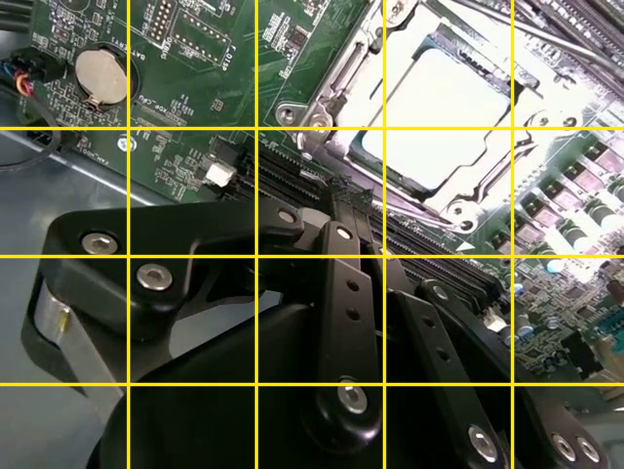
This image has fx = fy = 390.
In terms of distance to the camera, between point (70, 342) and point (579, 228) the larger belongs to point (579, 228).
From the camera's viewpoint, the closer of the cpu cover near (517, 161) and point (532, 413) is point (532, 413).
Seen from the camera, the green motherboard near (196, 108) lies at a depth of 153 mm.
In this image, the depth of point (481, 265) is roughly 189 mm.
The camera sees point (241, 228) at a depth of 97 mm.
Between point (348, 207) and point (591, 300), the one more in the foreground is point (348, 207).
